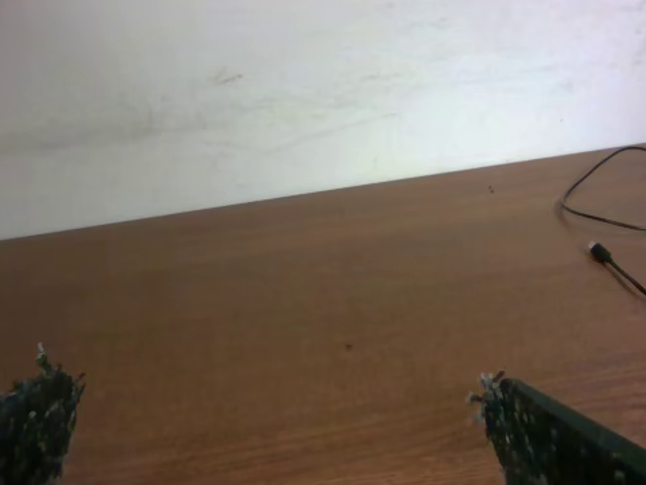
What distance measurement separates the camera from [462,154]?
0.638m

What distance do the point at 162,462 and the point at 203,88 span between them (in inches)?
17.28

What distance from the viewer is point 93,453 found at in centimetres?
28.2

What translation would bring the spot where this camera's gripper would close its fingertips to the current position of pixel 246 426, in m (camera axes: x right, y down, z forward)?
(-0.044, 0.091, 0.198)

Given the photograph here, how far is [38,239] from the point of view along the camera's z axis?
587 millimetres

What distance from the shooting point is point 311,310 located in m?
0.397

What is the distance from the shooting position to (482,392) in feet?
0.996

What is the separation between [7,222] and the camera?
594mm

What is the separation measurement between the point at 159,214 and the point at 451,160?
1.406 ft

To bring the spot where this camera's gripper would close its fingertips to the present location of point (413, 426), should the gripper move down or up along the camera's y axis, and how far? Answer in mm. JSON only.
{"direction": "down", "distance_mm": 84}

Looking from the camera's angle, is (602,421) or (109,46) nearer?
(602,421)

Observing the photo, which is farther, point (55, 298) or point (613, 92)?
point (613, 92)

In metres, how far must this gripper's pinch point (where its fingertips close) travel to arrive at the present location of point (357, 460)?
0.200

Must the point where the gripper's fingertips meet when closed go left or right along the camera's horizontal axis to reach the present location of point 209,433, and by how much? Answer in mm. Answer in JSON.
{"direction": "left", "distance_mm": 70}

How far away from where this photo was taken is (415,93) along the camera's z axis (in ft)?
1.929

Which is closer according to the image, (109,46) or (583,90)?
(109,46)

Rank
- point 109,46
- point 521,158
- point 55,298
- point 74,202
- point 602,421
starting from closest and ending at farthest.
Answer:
point 602,421 < point 55,298 < point 109,46 < point 74,202 < point 521,158

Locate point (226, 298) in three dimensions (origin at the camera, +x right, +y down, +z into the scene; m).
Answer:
(-0.095, 0.055, 0.422)

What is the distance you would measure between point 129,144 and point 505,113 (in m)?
0.513

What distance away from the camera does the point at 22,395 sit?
0.074 metres

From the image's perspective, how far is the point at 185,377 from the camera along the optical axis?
1.100 feet

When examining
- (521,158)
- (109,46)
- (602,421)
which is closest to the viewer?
(602,421)

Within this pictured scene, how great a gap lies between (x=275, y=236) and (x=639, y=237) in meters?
0.378

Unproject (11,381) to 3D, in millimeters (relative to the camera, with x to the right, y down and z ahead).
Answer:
(-262, 117, 346)

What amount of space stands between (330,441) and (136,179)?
0.462 metres

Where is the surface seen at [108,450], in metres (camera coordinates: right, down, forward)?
(-0.145, 0.141, 0.283)

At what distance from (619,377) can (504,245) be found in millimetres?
179
